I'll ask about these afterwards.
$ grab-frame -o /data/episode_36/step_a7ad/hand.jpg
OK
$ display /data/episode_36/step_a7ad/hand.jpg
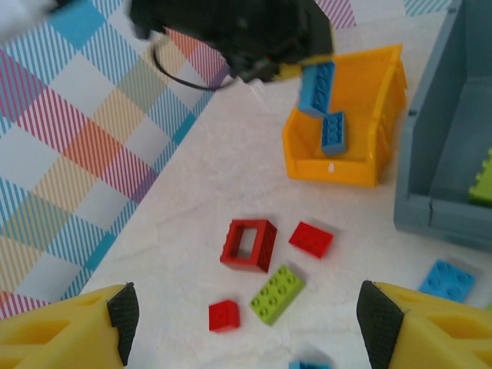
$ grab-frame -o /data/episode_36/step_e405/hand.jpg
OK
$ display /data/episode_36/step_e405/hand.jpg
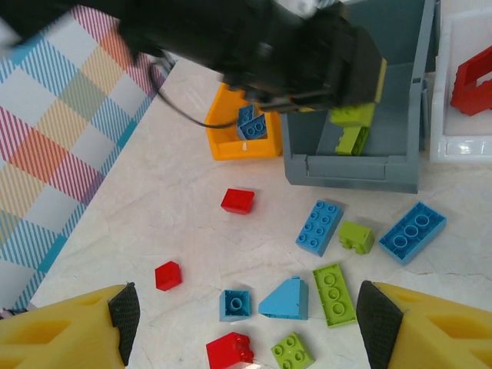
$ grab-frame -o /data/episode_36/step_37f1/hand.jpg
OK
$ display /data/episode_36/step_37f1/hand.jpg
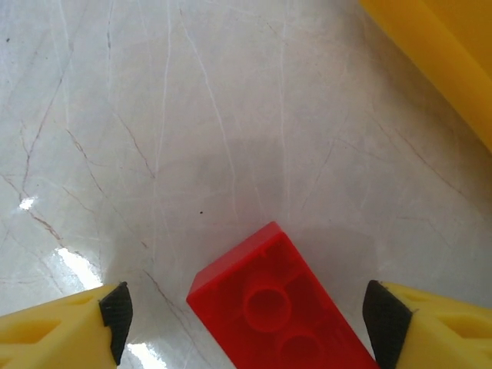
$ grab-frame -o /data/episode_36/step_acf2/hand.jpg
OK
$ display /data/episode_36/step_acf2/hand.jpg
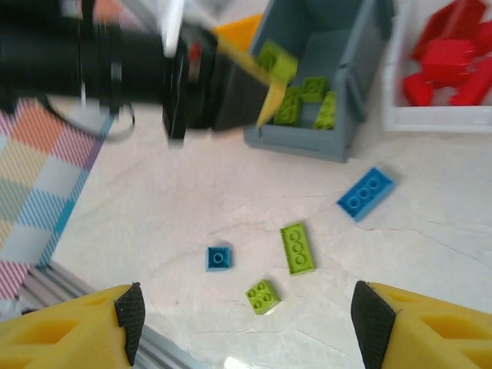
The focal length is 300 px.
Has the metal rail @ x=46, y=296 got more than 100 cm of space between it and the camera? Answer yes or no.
No
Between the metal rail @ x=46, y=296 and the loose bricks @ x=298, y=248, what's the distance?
58.6 cm
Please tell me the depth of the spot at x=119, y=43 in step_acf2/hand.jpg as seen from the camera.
18.9 cm
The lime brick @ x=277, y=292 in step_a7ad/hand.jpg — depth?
34.7 cm
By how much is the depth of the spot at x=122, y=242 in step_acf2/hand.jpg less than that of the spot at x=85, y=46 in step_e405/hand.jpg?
12.8 cm
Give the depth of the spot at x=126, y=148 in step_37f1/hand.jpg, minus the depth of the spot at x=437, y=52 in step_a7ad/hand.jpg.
-18.8 cm
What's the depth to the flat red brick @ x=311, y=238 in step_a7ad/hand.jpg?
35.8 cm
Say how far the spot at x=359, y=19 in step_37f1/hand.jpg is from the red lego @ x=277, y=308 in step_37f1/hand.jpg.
9.4 cm
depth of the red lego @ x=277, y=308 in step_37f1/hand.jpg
8.0 cm
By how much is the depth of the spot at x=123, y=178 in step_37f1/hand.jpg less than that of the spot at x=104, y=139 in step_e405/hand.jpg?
67.3 cm
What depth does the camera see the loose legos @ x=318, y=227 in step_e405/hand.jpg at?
36.4 cm
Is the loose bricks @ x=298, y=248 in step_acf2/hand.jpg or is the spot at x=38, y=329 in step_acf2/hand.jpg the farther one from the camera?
The loose bricks @ x=298, y=248 in step_acf2/hand.jpg
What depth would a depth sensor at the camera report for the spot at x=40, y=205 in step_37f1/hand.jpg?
10.0 cm
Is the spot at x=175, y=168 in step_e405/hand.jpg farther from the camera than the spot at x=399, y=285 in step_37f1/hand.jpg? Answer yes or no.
Yes
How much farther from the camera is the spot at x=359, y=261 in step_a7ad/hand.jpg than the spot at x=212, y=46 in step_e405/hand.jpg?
16.2 cm
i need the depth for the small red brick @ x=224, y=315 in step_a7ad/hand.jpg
36.4 cm
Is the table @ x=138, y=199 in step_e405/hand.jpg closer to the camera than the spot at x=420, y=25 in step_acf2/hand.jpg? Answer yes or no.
No
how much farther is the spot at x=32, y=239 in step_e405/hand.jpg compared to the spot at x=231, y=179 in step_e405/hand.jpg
14.9 cm
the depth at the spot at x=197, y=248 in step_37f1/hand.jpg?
10.2 cm
